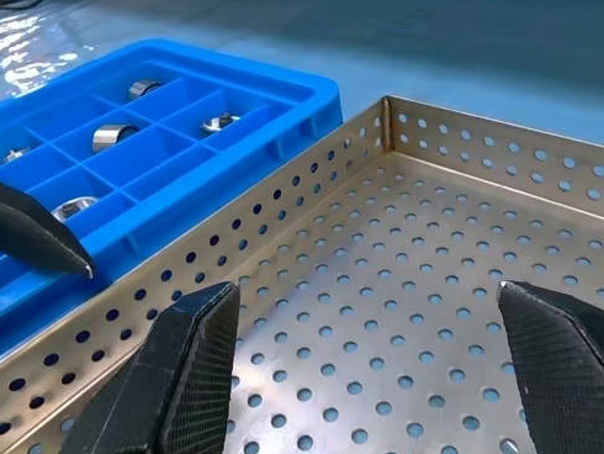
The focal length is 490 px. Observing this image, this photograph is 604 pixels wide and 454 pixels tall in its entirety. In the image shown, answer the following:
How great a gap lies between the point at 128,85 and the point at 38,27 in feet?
1.648

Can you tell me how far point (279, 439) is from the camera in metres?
0.185

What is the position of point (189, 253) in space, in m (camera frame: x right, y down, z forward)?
(-0.056, 0.013, 0.241)

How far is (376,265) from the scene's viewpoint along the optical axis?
9.80 inches

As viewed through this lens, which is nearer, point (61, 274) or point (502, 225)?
point (61, 274)

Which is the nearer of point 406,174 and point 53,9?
point 406,174

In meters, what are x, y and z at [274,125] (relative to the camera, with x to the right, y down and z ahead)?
(-0.015, -0.055, 0.266)

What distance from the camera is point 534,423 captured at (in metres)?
0.084

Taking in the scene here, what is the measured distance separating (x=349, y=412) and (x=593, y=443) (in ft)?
0.430

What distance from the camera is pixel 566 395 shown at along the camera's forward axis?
7.4cm

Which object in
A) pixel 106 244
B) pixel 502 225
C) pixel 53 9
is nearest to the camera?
pixel 106 244

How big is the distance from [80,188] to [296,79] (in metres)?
0.151

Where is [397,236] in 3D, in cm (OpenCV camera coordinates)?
(5.2, 0.5, 26.3)

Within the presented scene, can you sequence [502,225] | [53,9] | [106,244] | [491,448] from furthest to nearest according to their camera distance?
[53,9] → [502,225] → [106,244] → [491,448]

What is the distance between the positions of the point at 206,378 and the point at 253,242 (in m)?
0.193

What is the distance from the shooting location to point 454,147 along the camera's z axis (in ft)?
0.959

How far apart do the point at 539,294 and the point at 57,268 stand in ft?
0.554

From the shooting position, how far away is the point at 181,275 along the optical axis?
0.238 m

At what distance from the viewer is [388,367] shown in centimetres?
20.0

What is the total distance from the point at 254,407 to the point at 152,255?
84 millimetres

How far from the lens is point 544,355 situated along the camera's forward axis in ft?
0.269

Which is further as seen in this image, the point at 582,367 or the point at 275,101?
the point at 275,101

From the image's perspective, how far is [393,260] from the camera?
24.9 centimetres
